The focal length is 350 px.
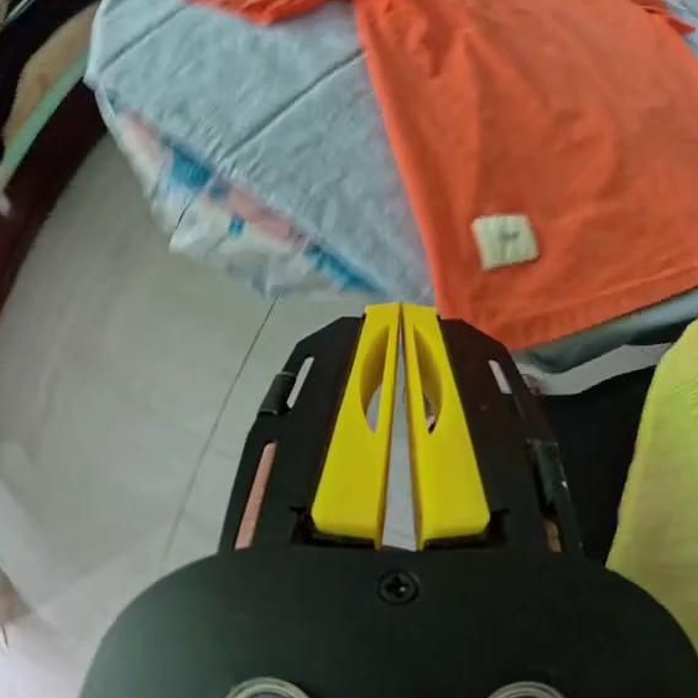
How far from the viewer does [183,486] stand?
43.45 inches

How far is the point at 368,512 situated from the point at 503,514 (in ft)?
0.089

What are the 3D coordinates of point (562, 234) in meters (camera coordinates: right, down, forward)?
(0.183, -0.097, 0.253)

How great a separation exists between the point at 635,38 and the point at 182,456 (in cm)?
157.2

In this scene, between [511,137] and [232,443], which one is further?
[232,443]

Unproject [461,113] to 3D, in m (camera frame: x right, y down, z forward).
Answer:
(0.098, -0.217, 0.264)

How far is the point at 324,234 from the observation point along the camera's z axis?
10.09 inches

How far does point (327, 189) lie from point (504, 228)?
147 millimetres

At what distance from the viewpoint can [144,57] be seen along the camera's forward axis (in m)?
0.293

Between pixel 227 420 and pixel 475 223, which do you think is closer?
pixel 475 223

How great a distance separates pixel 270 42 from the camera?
29.0 cm

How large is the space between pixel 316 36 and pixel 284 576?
447mm

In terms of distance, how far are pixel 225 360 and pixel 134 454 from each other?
501mm

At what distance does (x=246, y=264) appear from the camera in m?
0.298

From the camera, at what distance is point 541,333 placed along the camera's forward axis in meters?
0.245

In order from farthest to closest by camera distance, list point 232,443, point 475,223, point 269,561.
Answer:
point 232,443 → point 475,223 → point 269,561

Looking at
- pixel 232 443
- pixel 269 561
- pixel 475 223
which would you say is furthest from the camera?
pixel 232 443

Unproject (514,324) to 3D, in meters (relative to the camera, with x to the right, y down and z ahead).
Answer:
(0.125, -0.017, 0.245)

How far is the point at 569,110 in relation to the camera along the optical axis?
0.269 meters

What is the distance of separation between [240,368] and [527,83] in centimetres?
108.4

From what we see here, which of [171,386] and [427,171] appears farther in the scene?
[171,386]

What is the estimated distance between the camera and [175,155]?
0.898 feet

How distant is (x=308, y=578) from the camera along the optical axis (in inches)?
2.03
